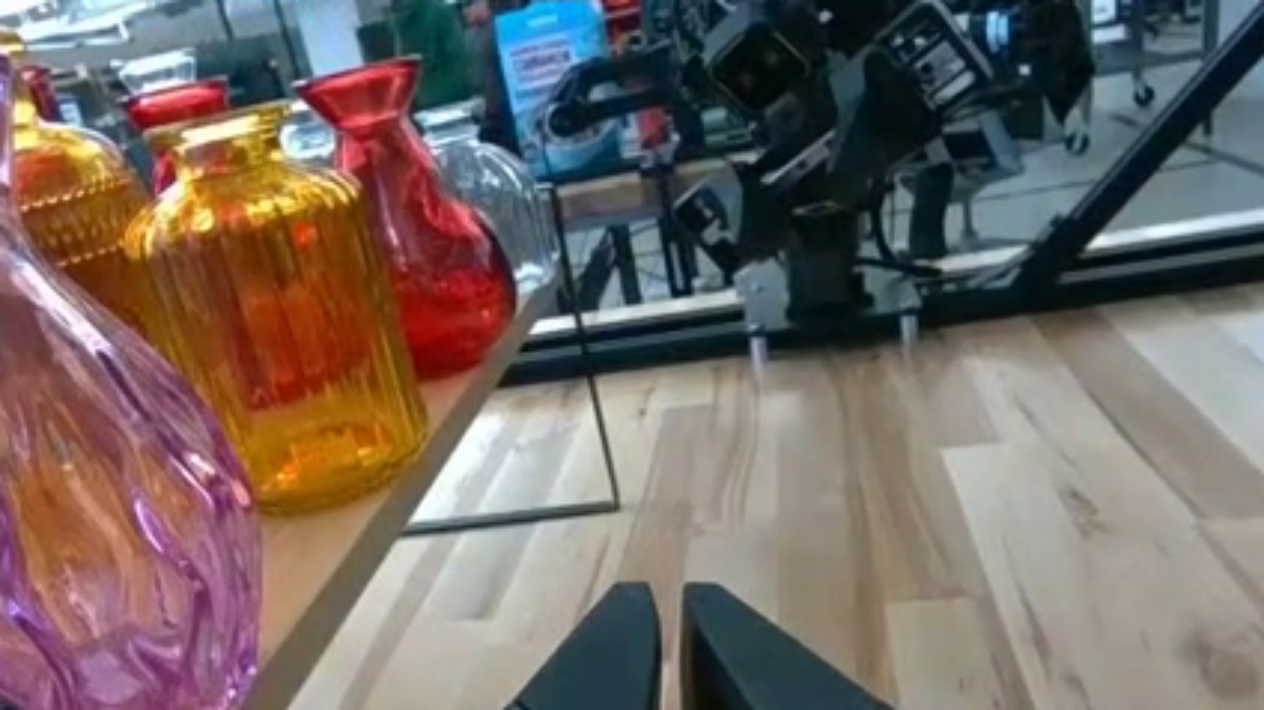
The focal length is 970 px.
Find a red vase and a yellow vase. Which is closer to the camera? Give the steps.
Red vase: at (451, 275), depth ≈ 33.1 cm
Yellow vase: at (260, 272), depth ≈ 22.3 cm
Depths: 22.3 < 33.1
Closer: yellow vase
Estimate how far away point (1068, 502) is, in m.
0.45
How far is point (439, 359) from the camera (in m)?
0.33
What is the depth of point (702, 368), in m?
0.73
